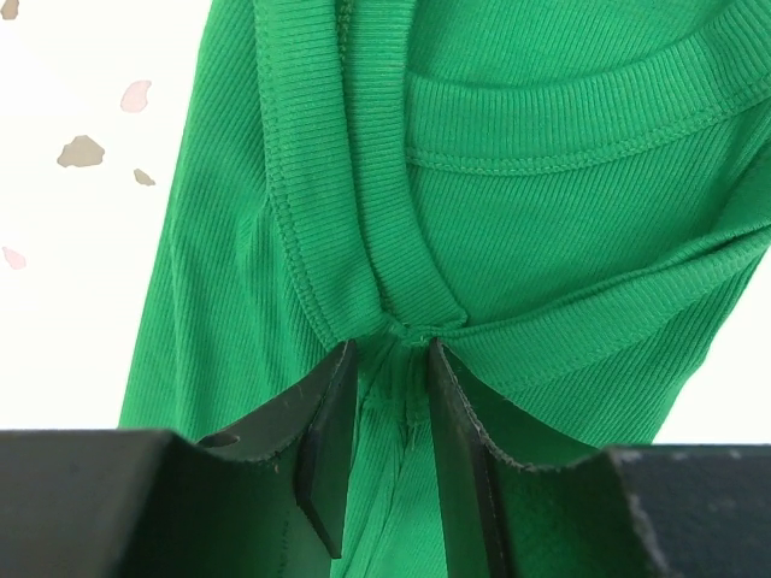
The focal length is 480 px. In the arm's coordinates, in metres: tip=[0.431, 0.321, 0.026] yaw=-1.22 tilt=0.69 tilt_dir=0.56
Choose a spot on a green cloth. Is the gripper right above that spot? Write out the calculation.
Green cloth: at (523, 181)
Going straight down, the gripper lands at: (390, 353)
Error right in the image ≈ 0.037 m
Error up in the image ≈ 0.052 m
Image right, in the arm's axes = (cos(yaw), sin(yaw)) = (cos(-1.22), sin(-1.22)) = (0.344, -0.939)
Image up, in the arm's axes = (-sin(yaw), cos(yaw)) = (0.939, 0.344)
Move = error right × image right + error up × image up = 0.037 × (0.344, -0.939) + 0.052 × (0.939, 0.344) = (0.062, -0.017) m
New position = tip + move = (0.431, 0.321) + (0.062, -0.017) = (0.493, 0.304) m
Distance to move = √(0.062² + (-0.017)²) = 0.064 m
Lined up (within 0.02 m)? 0.064 ≥ 0.02, so no
